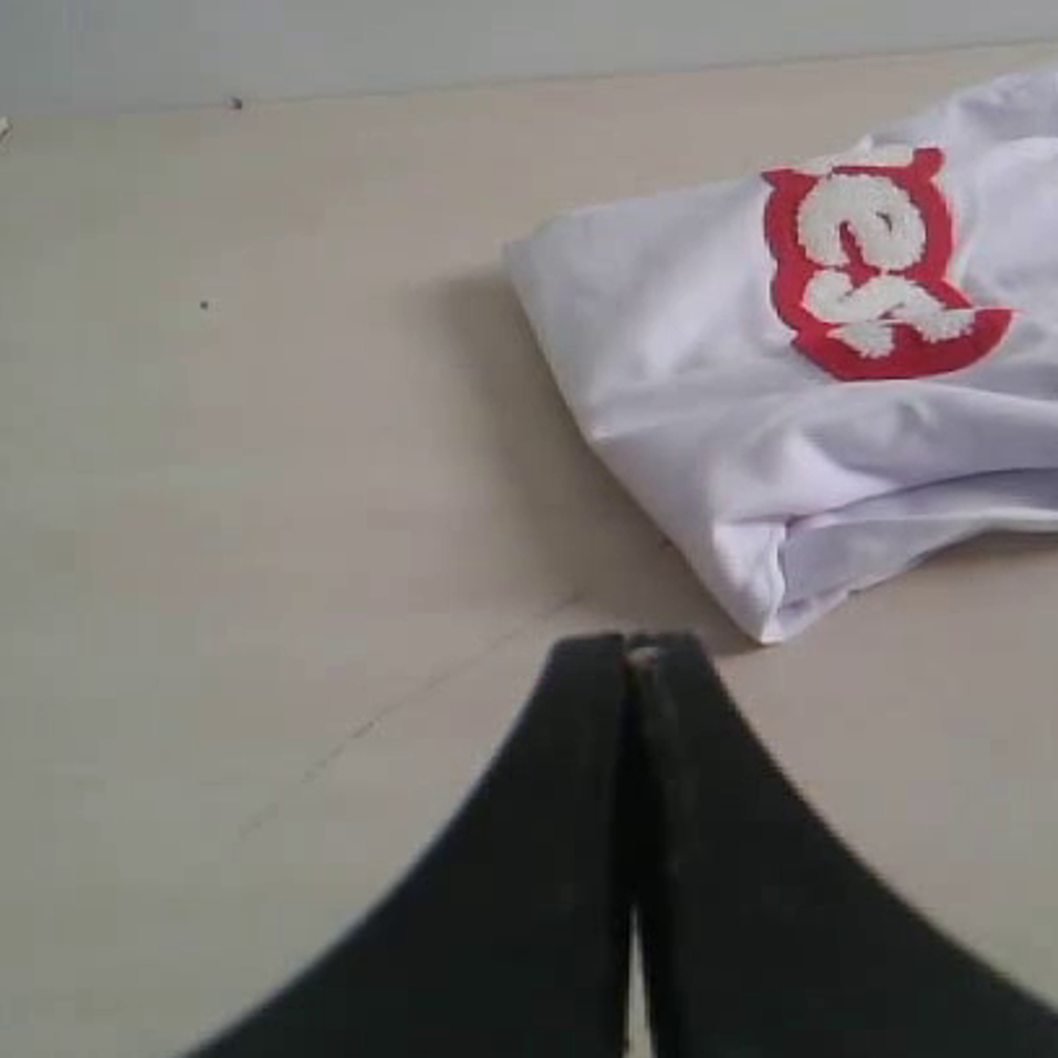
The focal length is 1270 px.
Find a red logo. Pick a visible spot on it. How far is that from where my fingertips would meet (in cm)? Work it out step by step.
Where the fingertips would meet: pixel (629, 730), depth ≈ 12.0 cm
Red logo: pixel (861, 240), depth ≈ 45.7 cm
Ahead = object depth − fingertip depth = 45.7 − 12.0 = 33.7 cm
Right of the fingertips ≈ 8.8 cm
Down from the fingertips ≈ -8.5 cm
Total distance = √(ahead² + right² + down²) = √(33.7² + 8.8² + (-8.5)²) = 35.9 cm
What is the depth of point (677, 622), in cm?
35.4
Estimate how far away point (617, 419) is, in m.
0.397
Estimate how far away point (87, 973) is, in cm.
28.6
